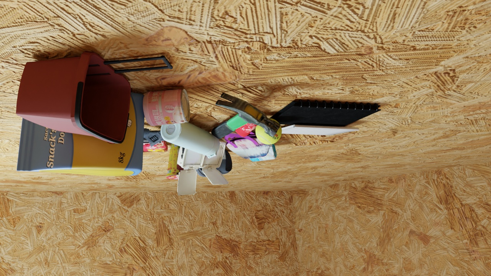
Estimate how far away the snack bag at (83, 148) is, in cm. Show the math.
Edge pixels: (20, 135), (144, 135)
Actual span parallel to the image plane ≈ 23.1 cm
Apparent span = 144 − 20 = 124 px
Focal length ≈ 350 px
Depth = focal length × actual span ÷ apparent span = 350 × 23.1 ÷ 124 = 65.2 cm
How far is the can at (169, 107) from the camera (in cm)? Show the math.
Edge pixels: (142, 107), (189, 107)
Actual span parallel to the image plane ≈ 9.0 cm
Apparent span = 189 − 142 = 47 px
Depth = focal length × actual span ÷ apparent span = 350 × 9.0 ÷ 47 = 67.0 cm
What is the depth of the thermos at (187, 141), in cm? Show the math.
Edge pixels: (161, 126), (218, 148)
Actual span parallel to the image plane ≈ 16.4 cm
Apparent span = √((218 − 161)² + (148 − 126)²) = 61 px
Depth = focal length × actual span ÷ apparent span = 350 × 16.4 ÷ 61 = 94.1 cm
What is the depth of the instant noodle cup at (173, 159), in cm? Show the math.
Edge pixels: (177, 146), (173, 179)
Actual span parallel to the image plane ≈ 11.1 cm
Apparent span = √((177 − 173)² + (179 − 146)²) = 33 px
Depth = focal length × actual span ÷ apparent span = 350 × 11.1 ÷ 33 = 117.7 cm
